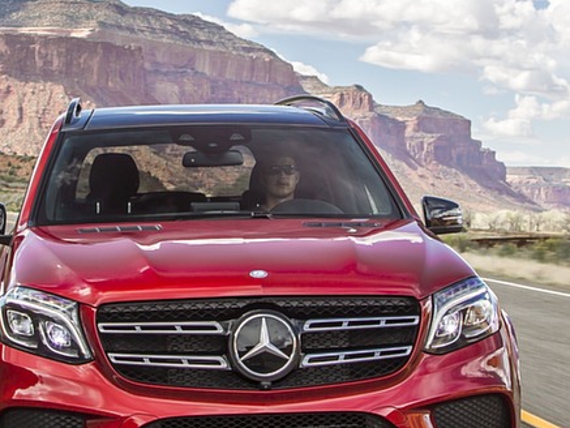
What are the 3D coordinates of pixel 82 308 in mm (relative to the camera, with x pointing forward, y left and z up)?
(3960, 683, -319)

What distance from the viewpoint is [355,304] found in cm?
401

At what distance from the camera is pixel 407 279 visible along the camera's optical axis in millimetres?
4162

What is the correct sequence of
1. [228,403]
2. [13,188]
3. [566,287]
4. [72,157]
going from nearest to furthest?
[228,403] < [72,157] < [566,287] < [13,188]

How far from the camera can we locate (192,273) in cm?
402

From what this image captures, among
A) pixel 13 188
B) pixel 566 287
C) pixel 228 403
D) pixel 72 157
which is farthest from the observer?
pixel 13 188

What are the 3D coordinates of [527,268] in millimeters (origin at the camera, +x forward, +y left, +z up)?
(21174, -4277, -963)

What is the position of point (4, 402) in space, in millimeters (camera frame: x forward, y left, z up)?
(3878, 933, -627)

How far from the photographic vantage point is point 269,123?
605 cm

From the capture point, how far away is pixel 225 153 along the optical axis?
6024 mm

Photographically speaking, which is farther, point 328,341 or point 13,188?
point 13,188

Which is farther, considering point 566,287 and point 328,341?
point 566,287

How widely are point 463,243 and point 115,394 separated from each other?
81.3 feet

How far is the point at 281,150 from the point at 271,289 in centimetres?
209

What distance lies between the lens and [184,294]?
154 inches

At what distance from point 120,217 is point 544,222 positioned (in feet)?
131

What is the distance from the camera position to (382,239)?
4.70 m

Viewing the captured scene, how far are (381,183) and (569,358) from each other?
14.6ft

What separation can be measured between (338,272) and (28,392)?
1.13 m

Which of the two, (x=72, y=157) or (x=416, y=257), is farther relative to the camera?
(x=72, y=157)

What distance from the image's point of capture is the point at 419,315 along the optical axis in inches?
160

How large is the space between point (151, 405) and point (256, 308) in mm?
469

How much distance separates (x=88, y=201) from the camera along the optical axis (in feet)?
18.3
